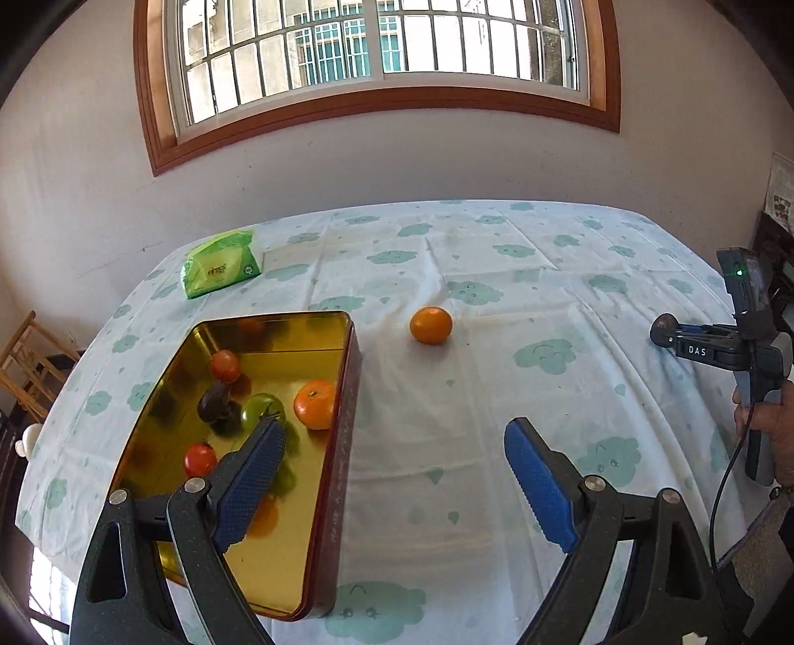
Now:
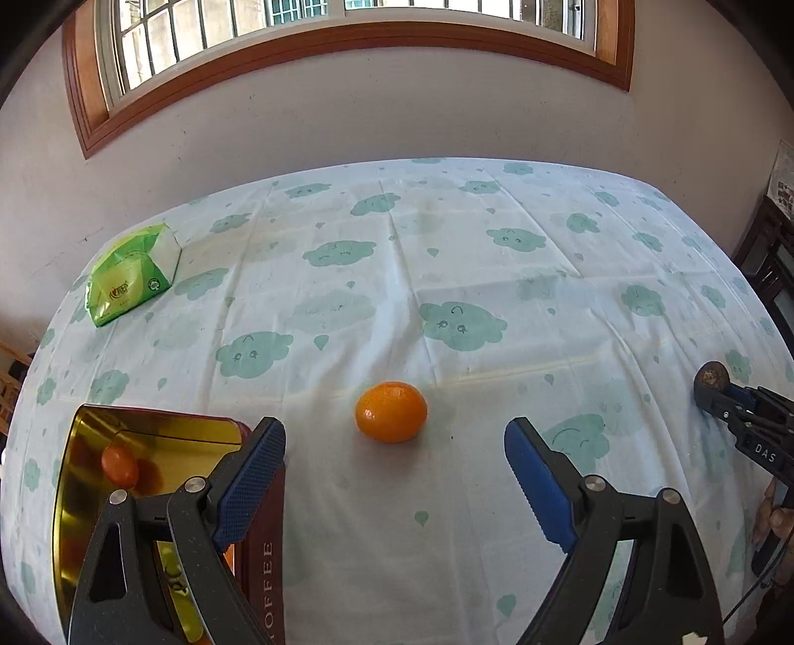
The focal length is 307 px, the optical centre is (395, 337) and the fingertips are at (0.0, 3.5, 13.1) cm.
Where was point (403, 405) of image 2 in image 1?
[438, 318]
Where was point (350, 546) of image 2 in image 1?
[404, 399]
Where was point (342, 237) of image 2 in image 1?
[394, 248]
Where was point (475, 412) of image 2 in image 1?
[482, 333]
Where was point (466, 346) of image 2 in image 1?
[476, 303]
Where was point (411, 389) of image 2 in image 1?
[442, 310]
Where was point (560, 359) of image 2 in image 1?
[539, 311]
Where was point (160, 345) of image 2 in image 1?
[257, 305]
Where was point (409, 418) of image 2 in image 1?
[442, 326]
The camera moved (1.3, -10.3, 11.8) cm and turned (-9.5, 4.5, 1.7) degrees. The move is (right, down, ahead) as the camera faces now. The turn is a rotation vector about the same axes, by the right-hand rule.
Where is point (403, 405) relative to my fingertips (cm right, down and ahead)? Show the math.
Same point in image 1: (438, 318)
Lens distortion: small
Corrected for the turn = (438, 318) rotated by (9.5, -4.5, -1.7) degrees = (413, 265)
Shift in y = 265 - 405 = -140 px
Pixels from centre = 265 - 337 = -72 px
Depth = (focal length * move down - pixels from centre * move ahead) / shift = (307 * (-10.3) - (-72) * 11.8) / (-140) = (-3162.1 - (-849.6)) / (-140) = -2312.5 / (-140) = 16.5 cm
Right of the camera = (x - centre x) * depth / focal length = (403 - 395) * 16.5 / 307 = 0.4 cm
Down from the camera = (y - centre y) * depth / focal length = (405 - 337) * 16.5 / 307 = 3.7 cm
From the fingertips = (right, down, depth) - fingertips = (0.4, 3.7, 16.5) - (0.0, 3.5, 13.1) = (0.4, 0.2, 3.4) cm
Would the fingertips close on that exact spot? no
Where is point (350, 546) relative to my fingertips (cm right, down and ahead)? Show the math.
Same point in image 1: (404, 399)
Lens distortion: too large to triangulate
Depth by eye: about 13.6 cm
Right of the camera: about -2.4 cm
Down from the camera: about 11.3 cm
From the fingertips = (right, down, depth) - fingertips = (-2.4, 11.3, 13.6) - (0.0, 3.5, 13.1) = (-2.4, 7.8, 0.5) cm
Would the fingertips close on that exact spot? no
